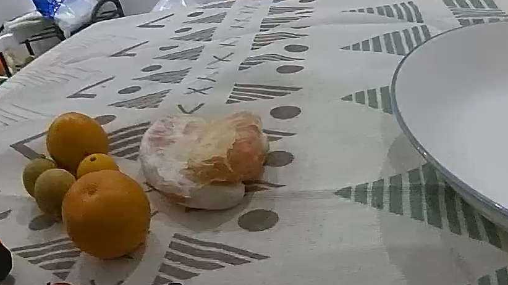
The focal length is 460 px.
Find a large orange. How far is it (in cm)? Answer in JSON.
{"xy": [104, 210], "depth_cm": 19.9}
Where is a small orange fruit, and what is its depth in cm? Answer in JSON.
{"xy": [77, 136], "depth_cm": 26.5}
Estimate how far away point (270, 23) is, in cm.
41.2
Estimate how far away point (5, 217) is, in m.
0.266
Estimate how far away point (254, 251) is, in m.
0.200
